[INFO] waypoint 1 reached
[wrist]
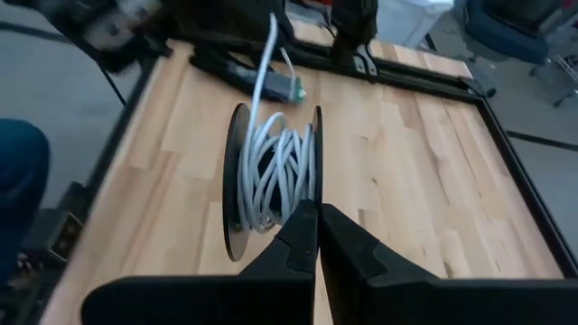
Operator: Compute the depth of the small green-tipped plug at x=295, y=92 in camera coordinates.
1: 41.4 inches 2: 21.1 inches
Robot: 2
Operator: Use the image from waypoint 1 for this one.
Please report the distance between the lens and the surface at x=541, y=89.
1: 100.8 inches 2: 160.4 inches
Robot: 1
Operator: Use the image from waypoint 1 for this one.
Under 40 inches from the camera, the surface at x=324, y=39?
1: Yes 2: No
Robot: 1
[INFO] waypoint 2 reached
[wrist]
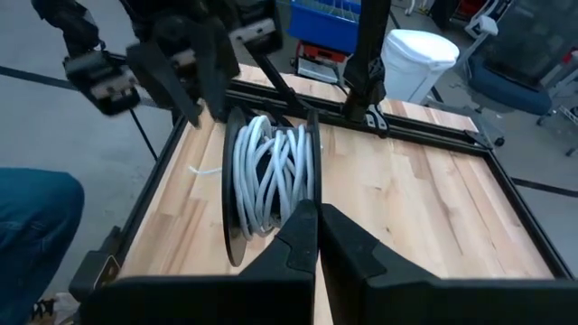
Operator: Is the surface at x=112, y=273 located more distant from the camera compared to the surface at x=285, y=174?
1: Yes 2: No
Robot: 1
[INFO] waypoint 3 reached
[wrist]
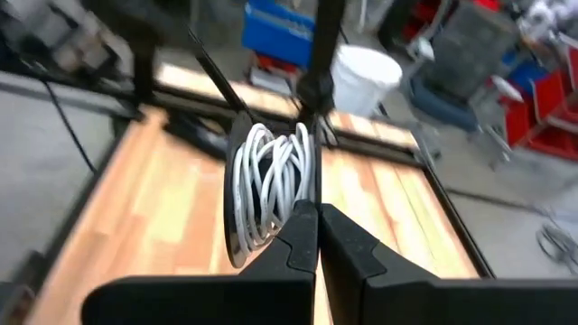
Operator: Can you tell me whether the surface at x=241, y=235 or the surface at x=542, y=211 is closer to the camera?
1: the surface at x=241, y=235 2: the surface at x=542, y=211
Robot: 1
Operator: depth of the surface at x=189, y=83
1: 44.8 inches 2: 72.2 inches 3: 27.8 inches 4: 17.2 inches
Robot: 3
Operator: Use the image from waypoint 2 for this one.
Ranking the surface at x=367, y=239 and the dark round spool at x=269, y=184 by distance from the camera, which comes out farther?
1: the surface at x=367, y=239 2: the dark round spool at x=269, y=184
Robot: 2
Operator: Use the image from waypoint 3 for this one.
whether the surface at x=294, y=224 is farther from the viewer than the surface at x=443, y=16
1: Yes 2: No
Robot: 2
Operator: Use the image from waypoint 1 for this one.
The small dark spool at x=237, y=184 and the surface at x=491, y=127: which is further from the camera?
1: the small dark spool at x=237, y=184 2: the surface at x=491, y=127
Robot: 2
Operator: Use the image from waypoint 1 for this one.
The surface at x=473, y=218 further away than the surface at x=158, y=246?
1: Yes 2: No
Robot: 1
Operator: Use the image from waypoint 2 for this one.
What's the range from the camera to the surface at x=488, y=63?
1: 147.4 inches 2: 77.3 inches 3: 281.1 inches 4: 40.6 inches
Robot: 2
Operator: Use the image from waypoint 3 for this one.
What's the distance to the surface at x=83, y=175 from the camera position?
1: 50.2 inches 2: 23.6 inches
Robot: 1
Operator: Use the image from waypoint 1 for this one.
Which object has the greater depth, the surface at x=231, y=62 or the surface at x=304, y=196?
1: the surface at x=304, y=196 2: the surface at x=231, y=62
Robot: 2
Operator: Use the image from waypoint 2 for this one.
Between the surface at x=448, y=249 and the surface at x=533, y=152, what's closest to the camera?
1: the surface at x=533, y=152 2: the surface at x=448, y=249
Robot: 2
